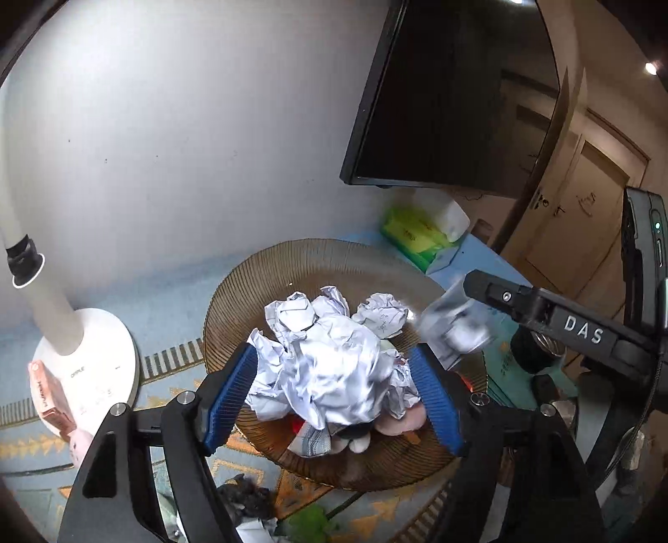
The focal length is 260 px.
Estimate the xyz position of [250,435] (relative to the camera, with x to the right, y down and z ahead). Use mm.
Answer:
(-53, 103, 140)

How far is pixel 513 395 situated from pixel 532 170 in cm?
84.1

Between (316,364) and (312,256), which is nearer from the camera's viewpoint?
(316,364)

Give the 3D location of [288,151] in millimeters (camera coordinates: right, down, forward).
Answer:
(-52, -155, 285)

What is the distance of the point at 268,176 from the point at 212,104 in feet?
0.388

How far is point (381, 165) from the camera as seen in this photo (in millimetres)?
242

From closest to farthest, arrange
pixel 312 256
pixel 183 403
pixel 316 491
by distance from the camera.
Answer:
pixel 183 403, pixel 316 491, pixel 312 256

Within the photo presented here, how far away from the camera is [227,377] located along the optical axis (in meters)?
0.087

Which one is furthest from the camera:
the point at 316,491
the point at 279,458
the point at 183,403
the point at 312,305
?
the point at 312,305

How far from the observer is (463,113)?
0.254m

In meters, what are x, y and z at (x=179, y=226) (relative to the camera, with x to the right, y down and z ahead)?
(-0.176, -0.061, 0.256)

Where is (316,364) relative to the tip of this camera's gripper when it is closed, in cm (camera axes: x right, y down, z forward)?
(-1.0, 2.3, 3.5)

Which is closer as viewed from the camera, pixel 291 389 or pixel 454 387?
pixel 454 387

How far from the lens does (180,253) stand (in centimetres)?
27.8

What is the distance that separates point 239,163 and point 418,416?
318 millimetres

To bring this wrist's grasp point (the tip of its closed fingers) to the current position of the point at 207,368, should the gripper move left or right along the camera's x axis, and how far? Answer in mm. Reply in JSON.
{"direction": "left", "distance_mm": 86}

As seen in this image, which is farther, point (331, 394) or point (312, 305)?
point (312, 305)

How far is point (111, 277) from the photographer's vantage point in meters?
0.223

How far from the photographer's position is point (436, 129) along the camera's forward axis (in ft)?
0.813

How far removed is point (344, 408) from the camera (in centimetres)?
14.8

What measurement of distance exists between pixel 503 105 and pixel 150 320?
2.023ft

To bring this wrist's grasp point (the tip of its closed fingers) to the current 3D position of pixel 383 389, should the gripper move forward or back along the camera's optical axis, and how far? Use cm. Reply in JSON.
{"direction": "forward", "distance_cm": 3.7}

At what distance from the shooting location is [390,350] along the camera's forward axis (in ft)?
0.654

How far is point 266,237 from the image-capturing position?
35.6 centimetres

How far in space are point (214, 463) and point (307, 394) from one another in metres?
0.115

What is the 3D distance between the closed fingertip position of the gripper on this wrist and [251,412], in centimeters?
9.3

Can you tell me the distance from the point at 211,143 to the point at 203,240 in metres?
0.122
